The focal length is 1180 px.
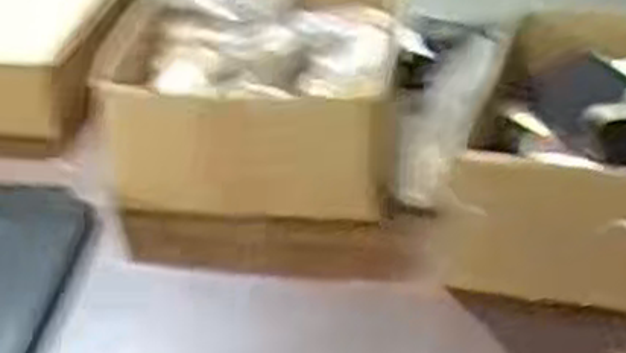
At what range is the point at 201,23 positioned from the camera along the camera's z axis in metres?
1.154

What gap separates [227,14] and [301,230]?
27.6cm

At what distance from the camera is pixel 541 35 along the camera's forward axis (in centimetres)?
107.1

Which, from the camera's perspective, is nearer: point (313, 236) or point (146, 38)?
point (313, 236)

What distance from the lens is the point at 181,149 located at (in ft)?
3.207

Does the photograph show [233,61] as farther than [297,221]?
Yes

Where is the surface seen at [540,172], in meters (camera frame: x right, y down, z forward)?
(0.171, -0.002, 0.907)

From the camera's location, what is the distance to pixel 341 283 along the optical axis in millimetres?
981

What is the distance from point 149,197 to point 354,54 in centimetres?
23.3

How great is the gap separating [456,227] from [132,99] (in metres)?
0.282

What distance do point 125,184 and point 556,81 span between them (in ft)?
1.268

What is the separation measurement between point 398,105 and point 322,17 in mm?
153

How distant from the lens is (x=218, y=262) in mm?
1007

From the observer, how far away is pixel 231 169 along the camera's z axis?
98.5 cm

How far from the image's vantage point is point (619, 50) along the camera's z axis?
1017 millimetres

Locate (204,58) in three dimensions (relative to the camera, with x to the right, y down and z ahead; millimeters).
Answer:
(-104, -112, 1125)

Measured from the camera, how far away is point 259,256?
1.002m

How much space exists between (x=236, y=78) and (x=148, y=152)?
0.153m

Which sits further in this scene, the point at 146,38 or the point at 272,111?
the point at 146,38

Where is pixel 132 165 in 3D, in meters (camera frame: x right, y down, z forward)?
(-0.150, -0.010, 0.975)

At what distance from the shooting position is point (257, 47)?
1.138 meters
